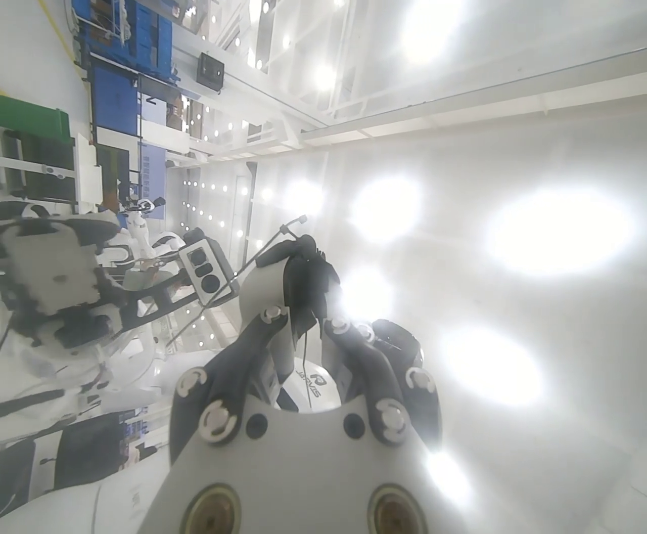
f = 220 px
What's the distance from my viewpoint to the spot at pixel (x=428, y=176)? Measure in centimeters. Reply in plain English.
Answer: Seen from the camera, the spot at pixel (x=428, y=176) lies at a depth of 225.7 centimeters.
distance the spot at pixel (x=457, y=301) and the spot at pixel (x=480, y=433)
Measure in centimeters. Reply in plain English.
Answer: Between the spot at pixel (x=457, y=301) and the spot at pixel (x=480, y=433), the distance is 110.0 centimeters.
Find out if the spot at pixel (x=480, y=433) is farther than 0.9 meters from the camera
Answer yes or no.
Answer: Yes.
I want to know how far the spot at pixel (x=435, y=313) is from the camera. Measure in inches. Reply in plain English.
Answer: Looking through the camera, the spot at pixel (x=435, y=313) is about 87.4 inches away.
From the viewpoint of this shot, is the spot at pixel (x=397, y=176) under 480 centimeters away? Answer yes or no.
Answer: Yes.
